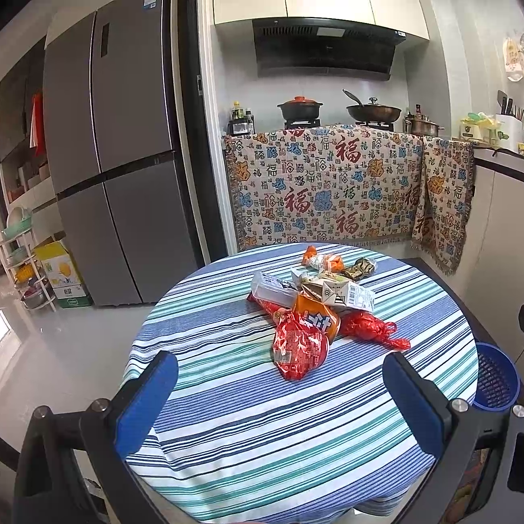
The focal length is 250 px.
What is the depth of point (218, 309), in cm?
49.1
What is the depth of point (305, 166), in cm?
100.8
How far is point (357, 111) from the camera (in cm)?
109.1
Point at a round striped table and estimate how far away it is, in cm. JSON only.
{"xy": [244, 443], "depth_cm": 25.0}
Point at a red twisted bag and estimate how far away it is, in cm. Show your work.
Position in the image: (373, 329)
Endpoints: (372, 342), (379, 318)
Span in pixels = √((379 − 372)² + (342 − 318)²) = 25 px
Actual span ≈ 4.0 cm
Depth = focal length × actual span / span in pixels = 250 × 4.0 / 25 = 40.0 cm
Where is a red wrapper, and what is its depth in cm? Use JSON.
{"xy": [300, 347], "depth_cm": 33.8}
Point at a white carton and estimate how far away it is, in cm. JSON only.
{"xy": [344, 296], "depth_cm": 35.2}
